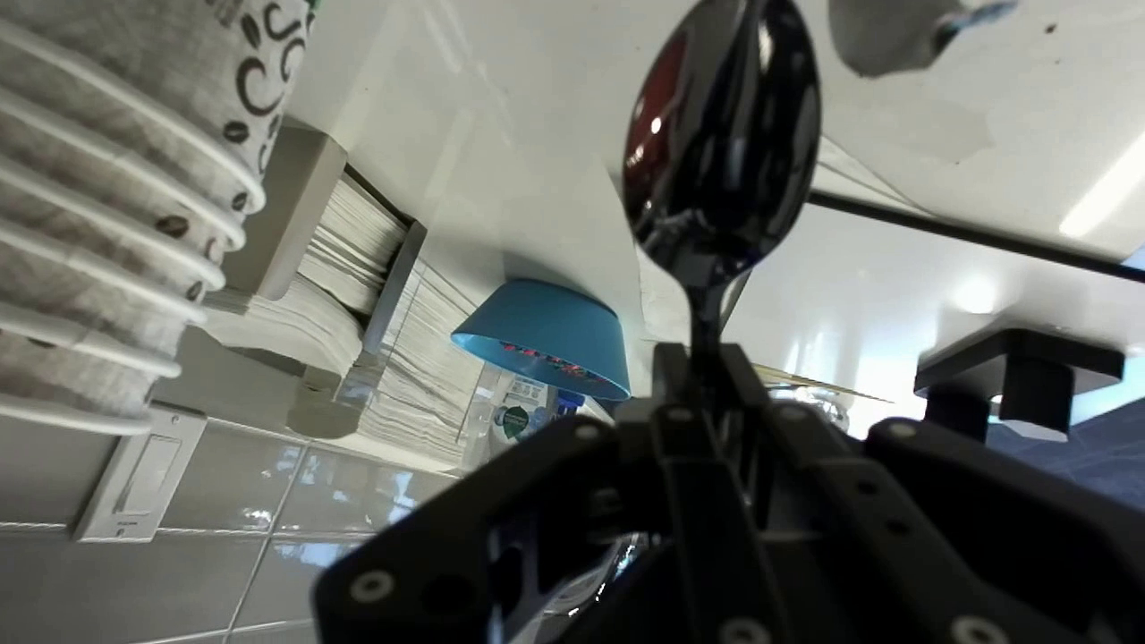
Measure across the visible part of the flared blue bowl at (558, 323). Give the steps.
True size ≈ 13.4 cm
Edges: (479, 308), (625, 360)
Apparent size = √((625 − 479)² + (360 − 308)²) = 155 px
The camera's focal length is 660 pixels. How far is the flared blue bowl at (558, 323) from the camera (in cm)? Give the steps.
Distance = focal length × true size / apparent size = 660 × 13.4 / 155 = 57.1 cm
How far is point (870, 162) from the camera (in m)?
0.26
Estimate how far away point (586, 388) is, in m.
0.65
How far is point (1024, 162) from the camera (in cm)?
23.5
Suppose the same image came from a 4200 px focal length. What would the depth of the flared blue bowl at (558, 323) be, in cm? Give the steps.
Distance = focal length × true size / apparent size = 4200 × 13.4 / 155 = 363.1 cm
